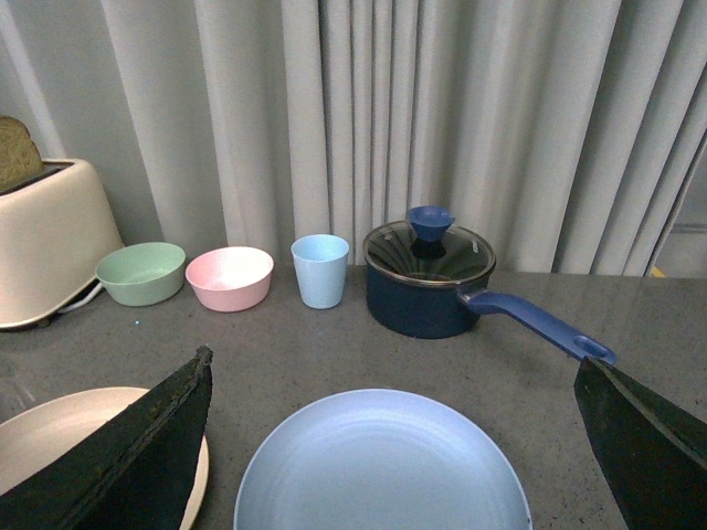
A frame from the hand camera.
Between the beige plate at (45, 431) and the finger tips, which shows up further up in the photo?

The finger tips are further up in the photo.

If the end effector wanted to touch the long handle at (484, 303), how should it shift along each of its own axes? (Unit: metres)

In the end effector's own frame, reaching the long handle at (484, 303) takes a move of 0.131 m right, 0.197 m down and 0.316 m forward.

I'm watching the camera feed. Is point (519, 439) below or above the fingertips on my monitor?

Point (519, 439) appears below the fingertips in the 2D image.

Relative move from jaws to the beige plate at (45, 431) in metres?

0.287 m left, 0.254 m down and 0.191 m forward in the hand's frame.

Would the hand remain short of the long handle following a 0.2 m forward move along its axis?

Yep

